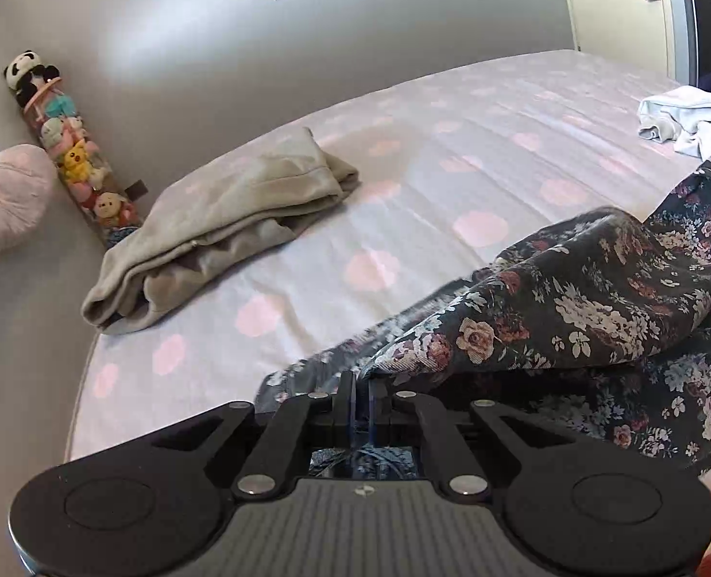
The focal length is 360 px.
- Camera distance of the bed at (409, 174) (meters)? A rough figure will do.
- 0.59 meters
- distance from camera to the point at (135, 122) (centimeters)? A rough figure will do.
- 151 centimeters
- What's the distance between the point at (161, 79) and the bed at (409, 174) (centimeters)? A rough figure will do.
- 163 centimeters
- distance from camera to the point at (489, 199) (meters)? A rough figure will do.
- 0.47 meters
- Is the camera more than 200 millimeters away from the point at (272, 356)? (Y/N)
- Y
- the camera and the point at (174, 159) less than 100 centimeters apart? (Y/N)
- N
